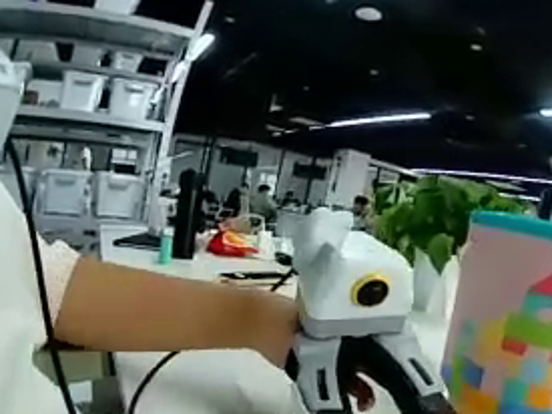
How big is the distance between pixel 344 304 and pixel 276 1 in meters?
3.860

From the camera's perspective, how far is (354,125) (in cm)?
569.8

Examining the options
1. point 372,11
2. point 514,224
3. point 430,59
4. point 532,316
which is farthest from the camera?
point 430,59

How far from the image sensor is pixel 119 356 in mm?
428

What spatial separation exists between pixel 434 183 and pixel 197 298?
56.6 cm

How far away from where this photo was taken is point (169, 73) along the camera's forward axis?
2868mm

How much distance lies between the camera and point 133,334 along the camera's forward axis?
36.4 cm

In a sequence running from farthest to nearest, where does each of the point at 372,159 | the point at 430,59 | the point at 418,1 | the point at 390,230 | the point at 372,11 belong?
the point at 372,159 > the point at 430,59 > the point at 372,11 > the point at 418,1 > the point at 390,230

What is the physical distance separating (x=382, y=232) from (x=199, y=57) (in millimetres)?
4896

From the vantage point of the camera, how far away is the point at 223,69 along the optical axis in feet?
18.286

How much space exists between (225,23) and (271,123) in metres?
1.921

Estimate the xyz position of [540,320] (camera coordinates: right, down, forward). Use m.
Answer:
(0.192, 0.081, 0.255)

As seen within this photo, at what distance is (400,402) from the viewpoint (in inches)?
10.40

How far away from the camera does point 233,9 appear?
389.2 centimetres

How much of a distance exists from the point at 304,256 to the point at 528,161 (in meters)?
5.496

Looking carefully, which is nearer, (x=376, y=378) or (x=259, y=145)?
(x=376, y=378)

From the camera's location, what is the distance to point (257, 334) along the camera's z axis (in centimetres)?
35.0

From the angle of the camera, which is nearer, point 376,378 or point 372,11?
point 376,378

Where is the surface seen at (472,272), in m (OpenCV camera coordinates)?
(0.167, 0.054, 0.327)

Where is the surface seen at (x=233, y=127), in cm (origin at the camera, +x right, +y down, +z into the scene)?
(-63.4, -109.7, 582.2)

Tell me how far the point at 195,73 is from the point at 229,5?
1.970 m

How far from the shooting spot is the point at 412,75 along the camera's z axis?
4.367 meters

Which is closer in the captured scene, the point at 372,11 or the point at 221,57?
the point at 372,11
